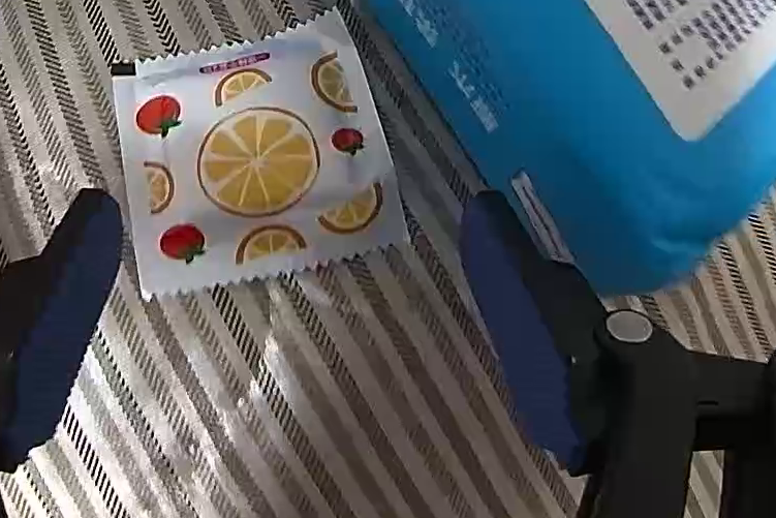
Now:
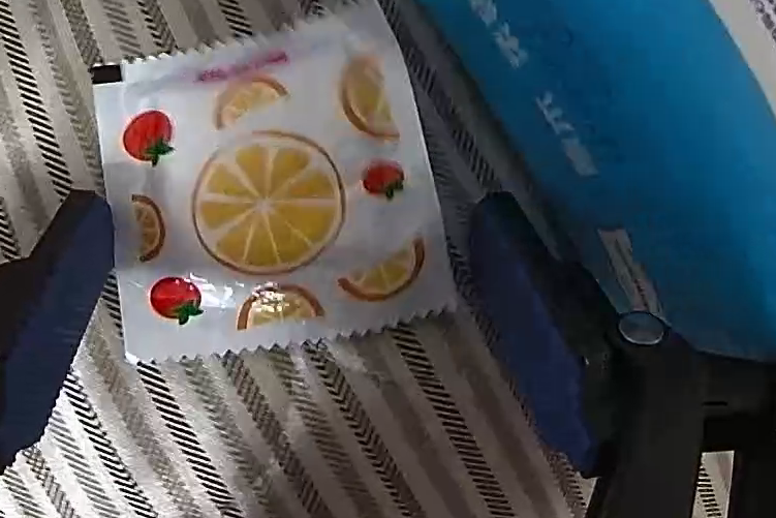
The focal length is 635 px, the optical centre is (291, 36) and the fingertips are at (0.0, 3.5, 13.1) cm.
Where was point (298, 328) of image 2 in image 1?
[286, 259]
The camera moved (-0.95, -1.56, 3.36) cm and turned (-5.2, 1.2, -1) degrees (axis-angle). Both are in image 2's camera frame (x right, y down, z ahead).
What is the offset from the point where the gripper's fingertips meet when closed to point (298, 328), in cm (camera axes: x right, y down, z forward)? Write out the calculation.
In image 1: (286, 259)
Lens distortion: too large to triangulate
Depth ≈ 11.4 cm
Right of the camera ≈ 0.1 cm
Down from the camera ≈ 5.7 cm
From the fingertips = (right, down, depth) - fingertips = (0.1, 5.7, 11.4) - (0.0, 3.5, 13.1) = (0.1, 2.2, -1.7) cm
If I closed now, would that point be between the fingertips? maybe
